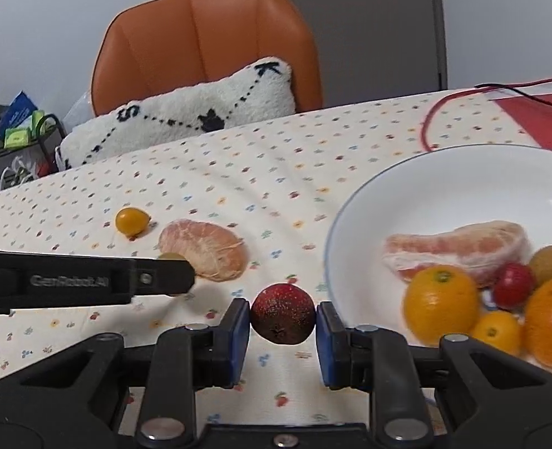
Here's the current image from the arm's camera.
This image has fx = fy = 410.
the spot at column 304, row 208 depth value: 12.3 in
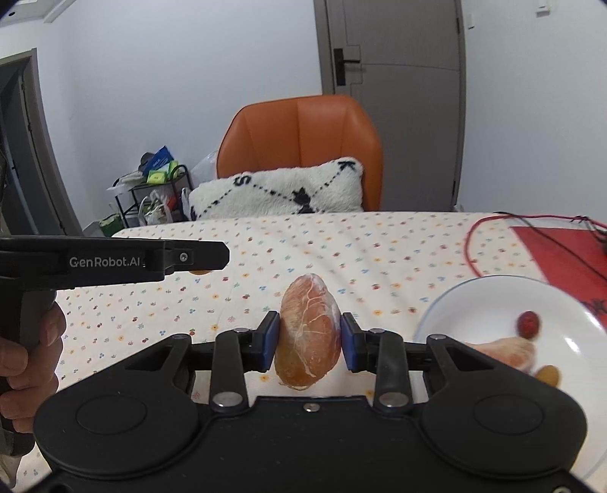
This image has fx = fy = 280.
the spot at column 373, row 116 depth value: 60.8 in
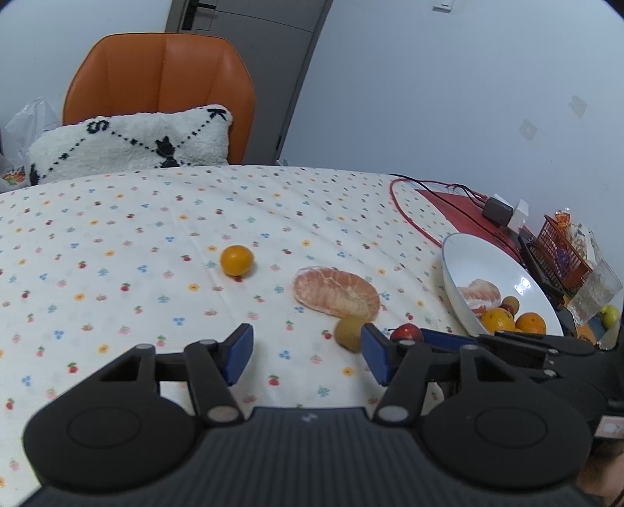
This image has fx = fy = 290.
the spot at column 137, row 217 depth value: 9.2 in
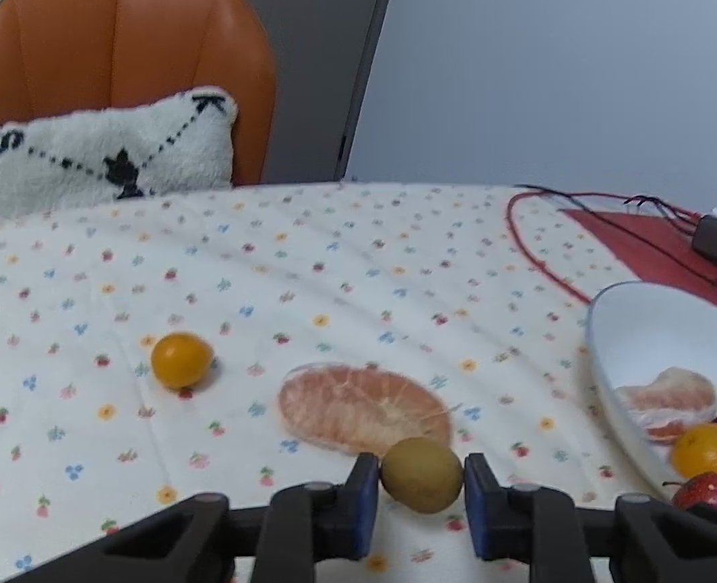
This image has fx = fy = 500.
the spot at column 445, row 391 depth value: 9.3 in
